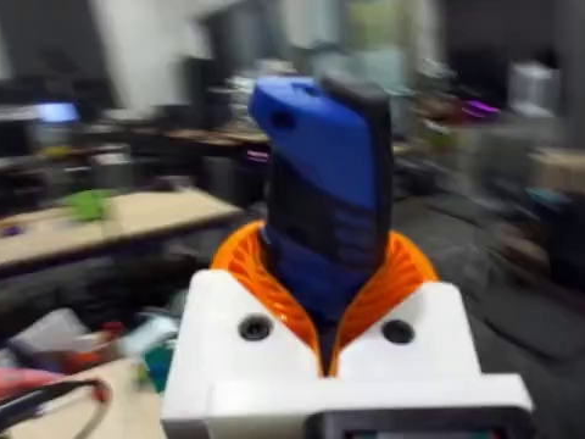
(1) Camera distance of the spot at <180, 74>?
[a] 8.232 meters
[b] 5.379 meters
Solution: [b] 5.379 meters
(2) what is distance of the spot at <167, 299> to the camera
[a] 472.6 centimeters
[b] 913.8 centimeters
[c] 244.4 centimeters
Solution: [c] 244.4 centimeters
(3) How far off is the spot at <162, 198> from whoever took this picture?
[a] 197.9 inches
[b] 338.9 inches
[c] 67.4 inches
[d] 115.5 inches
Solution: [d] 115.5 inches
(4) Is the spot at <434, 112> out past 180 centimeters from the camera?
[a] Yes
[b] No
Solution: [a] Yes
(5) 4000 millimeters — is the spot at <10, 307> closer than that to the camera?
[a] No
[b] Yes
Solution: [b] Yes
